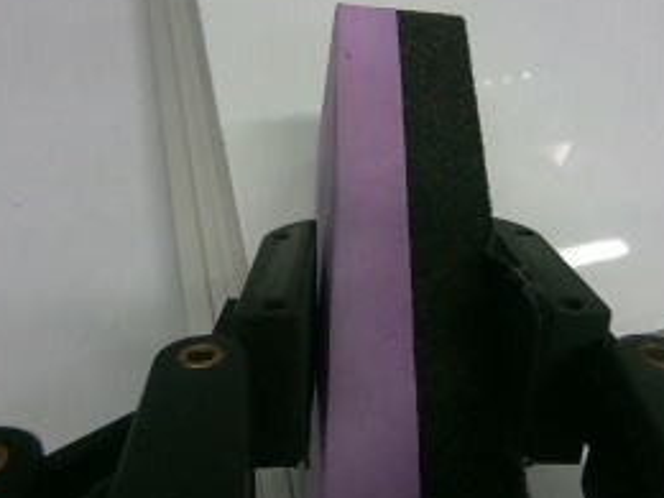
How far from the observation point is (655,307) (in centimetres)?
14.6

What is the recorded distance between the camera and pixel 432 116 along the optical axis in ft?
0.33

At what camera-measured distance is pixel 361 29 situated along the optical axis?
0.377 feet

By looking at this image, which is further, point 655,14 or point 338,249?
point 655,14

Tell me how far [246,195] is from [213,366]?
9.7 cm

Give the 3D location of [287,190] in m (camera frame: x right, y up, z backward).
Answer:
(-0.013, 0.017, -0.163)

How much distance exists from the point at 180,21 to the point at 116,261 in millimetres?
91

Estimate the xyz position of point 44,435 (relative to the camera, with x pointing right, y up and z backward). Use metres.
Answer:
(-0.069, -0.045, -0.134)

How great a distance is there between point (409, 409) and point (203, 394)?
0.098 ft

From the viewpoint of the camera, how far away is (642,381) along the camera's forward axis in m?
0.07

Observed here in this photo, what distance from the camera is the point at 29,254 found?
159mm

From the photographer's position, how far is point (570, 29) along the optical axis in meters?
0.20

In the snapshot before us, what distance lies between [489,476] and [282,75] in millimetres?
146

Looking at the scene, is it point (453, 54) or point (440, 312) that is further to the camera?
point (453, 54)

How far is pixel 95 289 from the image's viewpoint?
153 millimetres

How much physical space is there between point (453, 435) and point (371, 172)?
0.144 feet

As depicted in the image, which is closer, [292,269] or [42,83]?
[292,269]

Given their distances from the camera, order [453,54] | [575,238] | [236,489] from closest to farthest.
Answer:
1. [236,489]
2. [453,54]
3. [575,238]

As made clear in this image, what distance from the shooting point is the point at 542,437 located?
0.249 feet

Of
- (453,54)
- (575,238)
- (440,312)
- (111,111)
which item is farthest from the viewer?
(111,111)

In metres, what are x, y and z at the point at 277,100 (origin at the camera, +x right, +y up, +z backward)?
(-0.018, 0.048, -0.180)

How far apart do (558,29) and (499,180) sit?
72 millimetres

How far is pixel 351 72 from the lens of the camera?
0.11 metres
